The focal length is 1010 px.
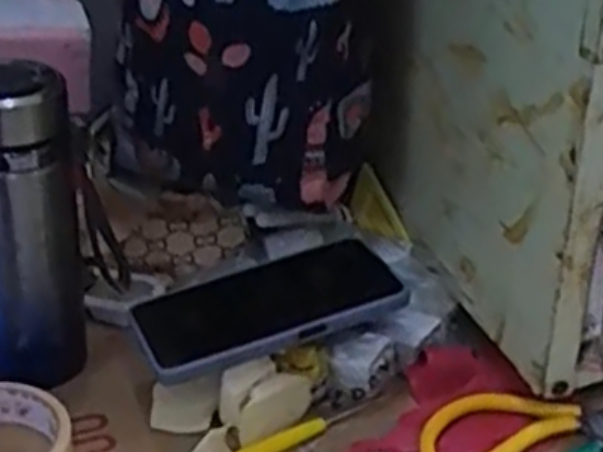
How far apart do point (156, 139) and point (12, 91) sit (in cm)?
10.7

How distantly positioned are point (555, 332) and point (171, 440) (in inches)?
9.18

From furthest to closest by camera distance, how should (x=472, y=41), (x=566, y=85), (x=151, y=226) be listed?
(x=151, y=226) > (x=472, y=41) > (x=566, y=85)

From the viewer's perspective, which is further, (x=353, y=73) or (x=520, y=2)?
(x=353, y=73)

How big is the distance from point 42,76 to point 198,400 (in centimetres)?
20.9

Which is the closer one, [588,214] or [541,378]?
[588,214]

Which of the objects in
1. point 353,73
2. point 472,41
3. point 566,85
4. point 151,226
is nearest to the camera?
point 566,85

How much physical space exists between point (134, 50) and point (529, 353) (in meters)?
0.30

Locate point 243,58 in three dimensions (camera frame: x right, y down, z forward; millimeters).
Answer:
(-33, -96, 581)

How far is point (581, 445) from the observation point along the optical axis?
0.59 meters

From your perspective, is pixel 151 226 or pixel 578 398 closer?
pixel 578 398

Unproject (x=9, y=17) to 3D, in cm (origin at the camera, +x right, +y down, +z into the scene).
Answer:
(-19.0, -13.6, 65.7)

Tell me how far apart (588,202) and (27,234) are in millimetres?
315

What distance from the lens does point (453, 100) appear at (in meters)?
0.59

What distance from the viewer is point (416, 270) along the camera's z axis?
662 mm

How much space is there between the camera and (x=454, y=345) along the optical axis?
651 millimetres

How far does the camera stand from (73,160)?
1.906 feet

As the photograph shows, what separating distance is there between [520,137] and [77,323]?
12.45 inches

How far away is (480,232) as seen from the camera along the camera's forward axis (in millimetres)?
615

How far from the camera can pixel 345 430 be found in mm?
618

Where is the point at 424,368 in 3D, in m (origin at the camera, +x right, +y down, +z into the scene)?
(0.077, 0.090, 0.632)

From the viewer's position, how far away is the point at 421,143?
0.65 metres

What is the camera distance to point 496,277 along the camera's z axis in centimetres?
60.7
